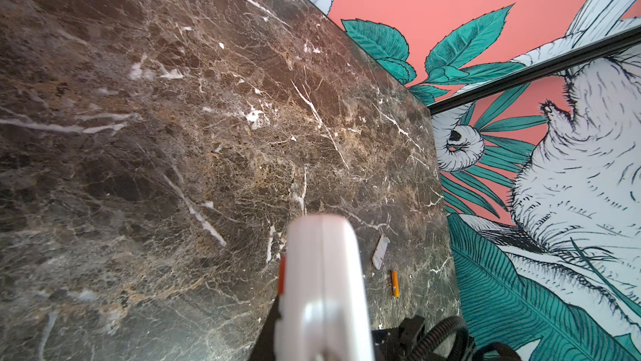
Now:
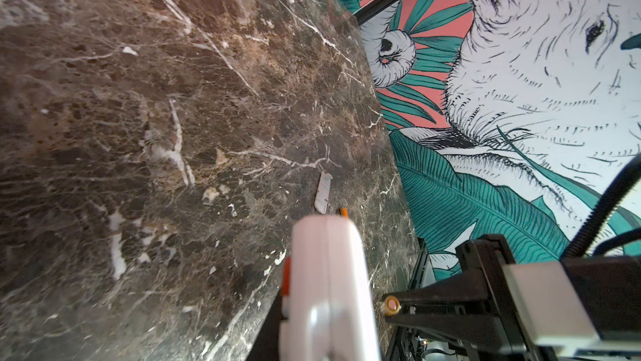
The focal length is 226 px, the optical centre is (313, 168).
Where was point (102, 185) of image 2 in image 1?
[271, 209]
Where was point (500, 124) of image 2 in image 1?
[575, 237]
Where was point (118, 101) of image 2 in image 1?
[284, 165]
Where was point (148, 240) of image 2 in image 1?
[281, 246]
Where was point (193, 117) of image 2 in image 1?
[313, 178]
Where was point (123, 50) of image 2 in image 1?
[291, 138]
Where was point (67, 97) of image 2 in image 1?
[268, 161]
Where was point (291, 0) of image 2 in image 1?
[380, 102]
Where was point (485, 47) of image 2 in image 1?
[560, 158]
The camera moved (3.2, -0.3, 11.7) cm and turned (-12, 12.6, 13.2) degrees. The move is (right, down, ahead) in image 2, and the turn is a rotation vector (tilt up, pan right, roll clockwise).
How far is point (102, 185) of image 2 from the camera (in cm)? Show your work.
In image 1: (271, 209)
Lens distortion: small
With the camera's turn undone = (271, 209) rotated by (12, -12.6, -13.2) degrees = (224, 177)
Parallax in x = 224 - 102 = 122 px
Pixels from centre = 224 - 313 = -89 px
Depth = (focal length × move right - pixels from centre × move ahead) / parallax = (226 × 3.2 - (-89) × 11.7) / 122 = (723.2 - (-1041.3)) / 122 = 1764.5 / 122 = 14.5 cm
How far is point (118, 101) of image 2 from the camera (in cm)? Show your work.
In image 1: (284, 165)
Lens distortion: small
With the camera's turn undone = (284, 165) rotated by (12, -12.6, -13.2) degrees = (224, 129)
Parallax in x = 224 - 118 = 106 px
Pixels from centre = 224 - 313 = -89 px
Depth = (focal length × move right - pixels from centre × move ahead) / parallax = (226 × 3.2 - (-89) × 11.7) / 106 = (723.2 - (-1041.3)) / 106 = 1764.5 / 106 = 16.6 cm
